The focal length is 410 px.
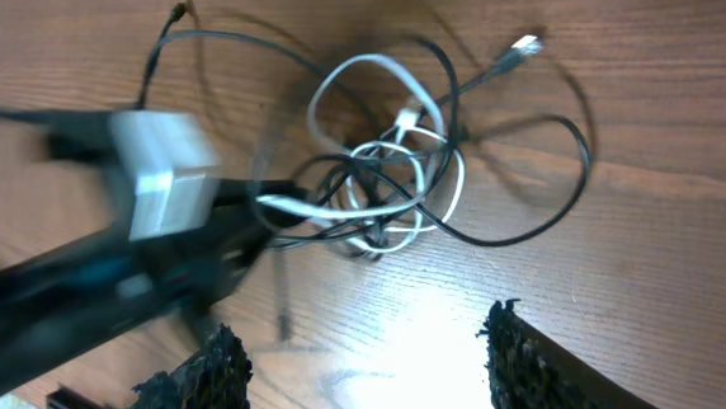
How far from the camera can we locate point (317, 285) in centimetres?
39.3

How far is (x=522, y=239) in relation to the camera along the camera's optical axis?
1.027 feet

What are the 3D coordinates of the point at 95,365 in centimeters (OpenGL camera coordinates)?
(-37.5, -22.5, -56.0)

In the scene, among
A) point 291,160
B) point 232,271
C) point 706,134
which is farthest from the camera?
point 291,160

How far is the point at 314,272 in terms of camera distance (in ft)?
1.29

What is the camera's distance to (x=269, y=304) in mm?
420

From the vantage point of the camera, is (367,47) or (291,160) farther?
(291,160)

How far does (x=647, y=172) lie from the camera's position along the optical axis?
27.6cm

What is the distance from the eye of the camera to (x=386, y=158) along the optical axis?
1.133 ft

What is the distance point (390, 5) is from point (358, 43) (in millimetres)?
39

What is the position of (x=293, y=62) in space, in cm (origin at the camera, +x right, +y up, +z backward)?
(-6.4, 13.0, -37.9)

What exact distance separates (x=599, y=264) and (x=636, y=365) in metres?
0.07

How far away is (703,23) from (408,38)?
0.19 meters

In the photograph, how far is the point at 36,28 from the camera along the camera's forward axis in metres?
0.54

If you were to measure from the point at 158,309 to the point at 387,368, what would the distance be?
223 millimetres

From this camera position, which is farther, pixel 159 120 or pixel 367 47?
pixel 367 47

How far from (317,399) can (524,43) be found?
1.200ft

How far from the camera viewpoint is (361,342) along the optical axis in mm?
380

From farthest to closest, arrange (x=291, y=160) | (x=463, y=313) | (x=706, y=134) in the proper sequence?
1. (x=291, y=160)
2. (x=463, y=313)
3. (x=706, y=134)

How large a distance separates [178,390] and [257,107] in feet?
1.19

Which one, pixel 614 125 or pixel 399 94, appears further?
pixel 399 94

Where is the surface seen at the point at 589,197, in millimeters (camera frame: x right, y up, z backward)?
(159, 5, -292)

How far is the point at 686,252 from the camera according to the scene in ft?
0.89
